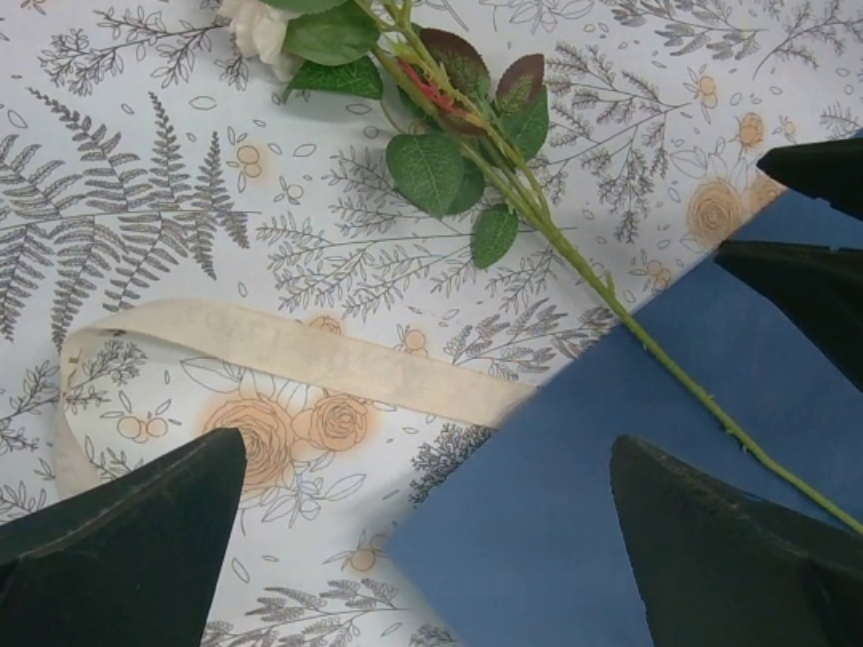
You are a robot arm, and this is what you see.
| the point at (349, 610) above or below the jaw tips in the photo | Below |
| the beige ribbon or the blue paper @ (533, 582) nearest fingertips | The beige ribbon |
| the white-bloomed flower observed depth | 246 millimetres |
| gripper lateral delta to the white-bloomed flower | Left: 69 millimetres |
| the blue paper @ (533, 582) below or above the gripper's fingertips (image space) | Below |
